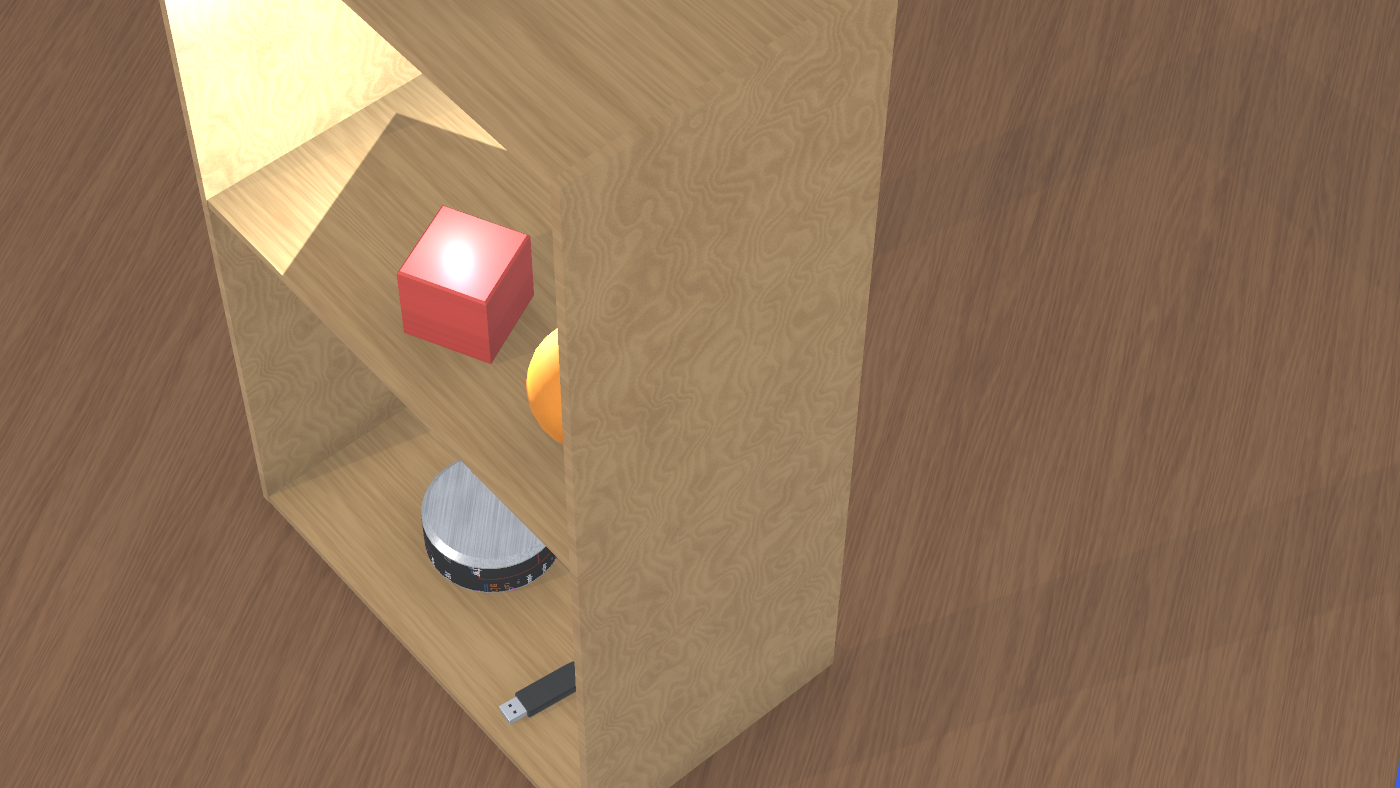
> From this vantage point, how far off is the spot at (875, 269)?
1.76 m
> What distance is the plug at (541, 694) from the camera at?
1.54 m
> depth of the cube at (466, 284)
1.31 m
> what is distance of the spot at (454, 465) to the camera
1.61 m
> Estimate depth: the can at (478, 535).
1.58 m
